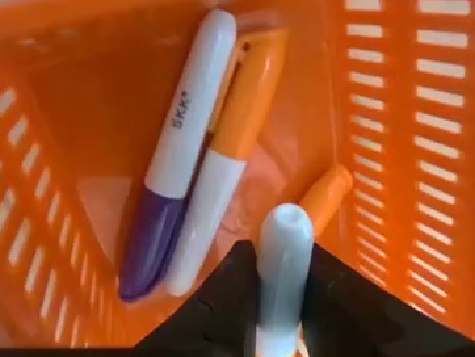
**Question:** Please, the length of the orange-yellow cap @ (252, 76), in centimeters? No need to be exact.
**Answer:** It comes to about 4 cm.

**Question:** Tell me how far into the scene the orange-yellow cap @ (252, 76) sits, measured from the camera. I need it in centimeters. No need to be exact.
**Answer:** Estimated at 12 cm.

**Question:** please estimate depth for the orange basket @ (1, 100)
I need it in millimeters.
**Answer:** Estimated at 92 mm.

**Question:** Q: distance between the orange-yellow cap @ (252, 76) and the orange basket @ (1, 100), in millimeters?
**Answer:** Best guess: 61 mm.

